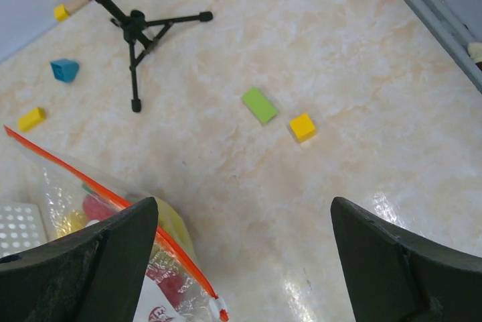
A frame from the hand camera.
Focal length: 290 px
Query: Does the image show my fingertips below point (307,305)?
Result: no
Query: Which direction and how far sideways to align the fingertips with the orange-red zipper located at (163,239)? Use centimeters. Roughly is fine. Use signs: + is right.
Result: -6
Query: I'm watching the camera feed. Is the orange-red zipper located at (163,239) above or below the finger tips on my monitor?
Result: below
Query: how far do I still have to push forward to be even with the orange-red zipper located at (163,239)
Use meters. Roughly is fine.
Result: 0.02
